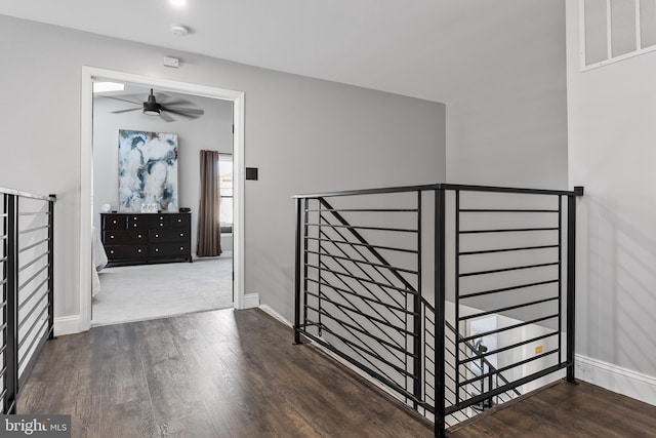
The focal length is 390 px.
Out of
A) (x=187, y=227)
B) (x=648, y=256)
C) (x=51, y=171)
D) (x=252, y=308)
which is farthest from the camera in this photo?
(x=187, y=227)

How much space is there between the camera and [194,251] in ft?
23.7

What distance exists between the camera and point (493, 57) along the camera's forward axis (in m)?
3.45

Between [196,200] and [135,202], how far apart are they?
102 centimetres

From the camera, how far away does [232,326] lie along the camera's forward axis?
118 inches

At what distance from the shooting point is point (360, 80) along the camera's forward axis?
4.02 meters

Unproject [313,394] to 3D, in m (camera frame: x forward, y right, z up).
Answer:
(1.90, -0.07, -0.85)

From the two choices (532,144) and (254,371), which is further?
(532,144)

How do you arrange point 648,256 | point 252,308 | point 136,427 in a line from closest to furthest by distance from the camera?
point 136,427 < point 648,256 < point 252,308

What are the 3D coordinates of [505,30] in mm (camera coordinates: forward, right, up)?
(2896, 1317, 1397)

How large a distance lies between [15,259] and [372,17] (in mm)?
2517

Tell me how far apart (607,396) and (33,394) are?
280 cm

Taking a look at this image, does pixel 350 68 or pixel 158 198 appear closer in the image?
pixel 350 68

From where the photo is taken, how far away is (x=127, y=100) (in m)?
6.20

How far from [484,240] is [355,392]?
10.2ft

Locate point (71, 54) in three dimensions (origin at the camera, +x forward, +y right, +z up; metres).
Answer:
(2.89, -1.90, 1.21)

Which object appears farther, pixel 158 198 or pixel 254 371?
pixel 158 198

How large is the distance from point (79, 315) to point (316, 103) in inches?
109

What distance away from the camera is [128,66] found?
309 cm

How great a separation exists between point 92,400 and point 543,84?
14.1 ft

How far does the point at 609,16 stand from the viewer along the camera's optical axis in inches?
81.7

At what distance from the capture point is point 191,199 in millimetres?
7184

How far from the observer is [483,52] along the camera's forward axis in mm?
3320
